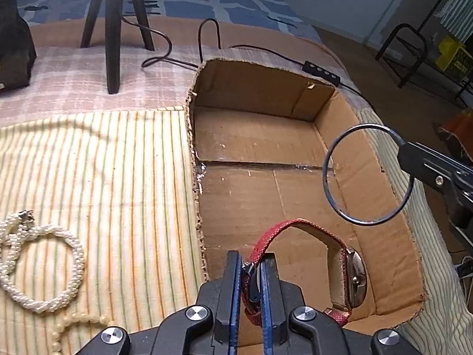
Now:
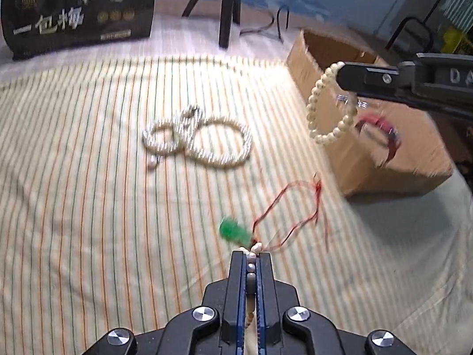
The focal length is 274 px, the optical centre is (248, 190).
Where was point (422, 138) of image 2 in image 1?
[387, 234]
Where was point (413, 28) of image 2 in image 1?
[407, 36]
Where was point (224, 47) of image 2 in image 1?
[111, 90]
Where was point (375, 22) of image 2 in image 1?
[365, 29]
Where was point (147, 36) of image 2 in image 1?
[25, 85]
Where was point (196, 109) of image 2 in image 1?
[24, 218]
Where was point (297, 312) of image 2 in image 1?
on the gripper
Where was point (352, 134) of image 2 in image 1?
hidden
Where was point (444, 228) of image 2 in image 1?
out of view
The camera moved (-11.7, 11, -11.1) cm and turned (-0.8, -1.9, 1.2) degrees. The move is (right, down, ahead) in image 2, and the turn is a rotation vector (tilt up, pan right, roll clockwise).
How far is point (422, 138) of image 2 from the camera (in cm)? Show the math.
Match in image 1: (387, 234)
Lens distortion: too large to triangulate
Depth ≈ 33.4 cm
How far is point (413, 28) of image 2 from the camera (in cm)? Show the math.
Match in image 1: (407, 36)
Lens distortion: too large to triangulate
Depth ≈ 158.7 cm
